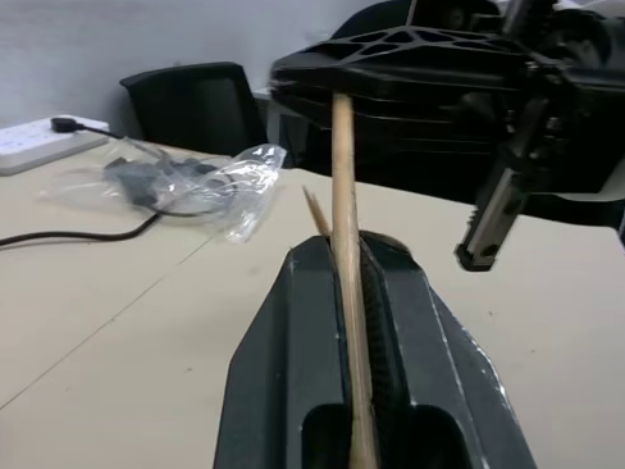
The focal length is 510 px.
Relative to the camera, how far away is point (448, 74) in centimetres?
13.1

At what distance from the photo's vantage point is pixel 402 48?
0.12m

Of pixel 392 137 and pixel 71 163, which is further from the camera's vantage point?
pixel 71 163

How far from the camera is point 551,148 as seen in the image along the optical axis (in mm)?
137

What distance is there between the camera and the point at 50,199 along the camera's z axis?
54.1cm

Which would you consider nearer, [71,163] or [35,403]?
[35,403]

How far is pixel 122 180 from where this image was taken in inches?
23.47

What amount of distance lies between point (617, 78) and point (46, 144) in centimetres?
67.8

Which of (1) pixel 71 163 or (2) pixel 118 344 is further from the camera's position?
(1) pixel 71 163

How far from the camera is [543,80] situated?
0.13m

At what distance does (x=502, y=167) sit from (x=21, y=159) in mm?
628

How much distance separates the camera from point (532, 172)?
0.14 metres

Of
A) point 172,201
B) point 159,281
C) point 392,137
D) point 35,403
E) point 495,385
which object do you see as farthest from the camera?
point 172,201

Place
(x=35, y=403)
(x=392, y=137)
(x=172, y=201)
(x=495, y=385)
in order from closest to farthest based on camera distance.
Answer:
(x=495, y=385)
(x=392, y=137)
(x=35, y=403)
(x=172, y=201)

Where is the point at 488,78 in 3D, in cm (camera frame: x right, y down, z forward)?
(4.8, -4.3, 13.7)

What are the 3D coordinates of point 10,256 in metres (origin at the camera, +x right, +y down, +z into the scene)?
(-0.257, 0.019, 0.421)

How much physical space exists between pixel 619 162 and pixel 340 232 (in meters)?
0.10

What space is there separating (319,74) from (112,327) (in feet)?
0.96

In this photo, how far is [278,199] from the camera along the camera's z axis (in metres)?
0.61

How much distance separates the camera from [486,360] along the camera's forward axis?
0.215 ft

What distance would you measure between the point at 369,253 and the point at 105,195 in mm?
539

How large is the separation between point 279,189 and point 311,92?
50.8cm

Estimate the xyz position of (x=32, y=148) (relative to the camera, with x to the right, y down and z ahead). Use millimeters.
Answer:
(-359, -111, 631)
